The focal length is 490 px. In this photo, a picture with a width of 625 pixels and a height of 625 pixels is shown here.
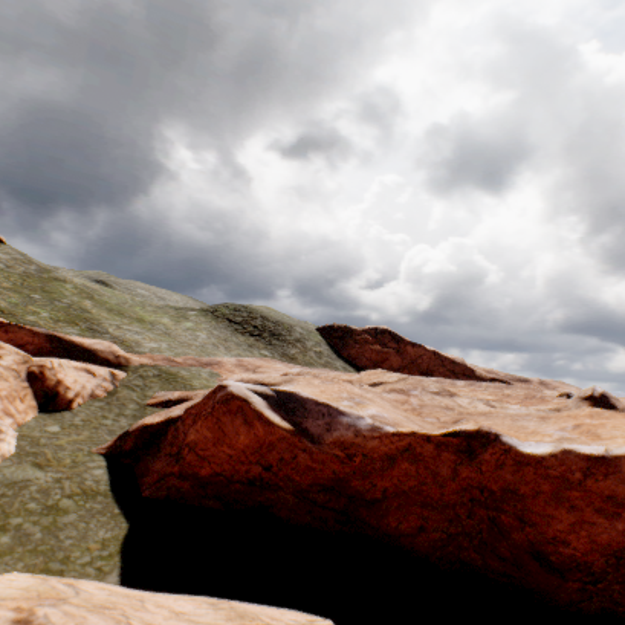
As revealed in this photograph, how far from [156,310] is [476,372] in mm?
43675

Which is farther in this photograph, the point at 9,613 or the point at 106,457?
the point at 106,457

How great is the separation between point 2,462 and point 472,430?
1978 centimetres

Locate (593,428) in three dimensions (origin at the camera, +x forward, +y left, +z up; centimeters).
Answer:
(2222, -1299, -531)

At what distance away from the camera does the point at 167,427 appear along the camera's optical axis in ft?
79.0

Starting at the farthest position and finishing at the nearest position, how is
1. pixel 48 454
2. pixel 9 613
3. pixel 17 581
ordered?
1. pixel 48 454
2. pixel 17 581
3. pixel 9 613

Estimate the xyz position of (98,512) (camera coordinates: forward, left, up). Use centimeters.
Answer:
(2020, 824, -771)

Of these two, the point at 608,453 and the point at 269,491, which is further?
the point at 269,491

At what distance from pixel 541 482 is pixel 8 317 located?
131ft

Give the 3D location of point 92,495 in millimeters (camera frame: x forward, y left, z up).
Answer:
(21178, 8903, -7411)

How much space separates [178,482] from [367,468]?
828cm

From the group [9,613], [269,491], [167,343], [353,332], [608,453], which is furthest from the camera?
[353,332]

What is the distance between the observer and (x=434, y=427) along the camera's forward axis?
80.8 feet

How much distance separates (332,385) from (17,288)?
3984 centimetres

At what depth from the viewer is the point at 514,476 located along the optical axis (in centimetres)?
1935

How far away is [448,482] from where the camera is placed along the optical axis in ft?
66.9

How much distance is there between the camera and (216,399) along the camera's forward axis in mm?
21333

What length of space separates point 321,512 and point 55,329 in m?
29.5

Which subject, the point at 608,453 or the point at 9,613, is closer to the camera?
the point at 9,613

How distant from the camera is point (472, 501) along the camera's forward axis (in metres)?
20.5

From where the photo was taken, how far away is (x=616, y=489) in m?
18.3

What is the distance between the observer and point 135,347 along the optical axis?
139ft

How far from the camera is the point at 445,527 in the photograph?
2128 centimetres
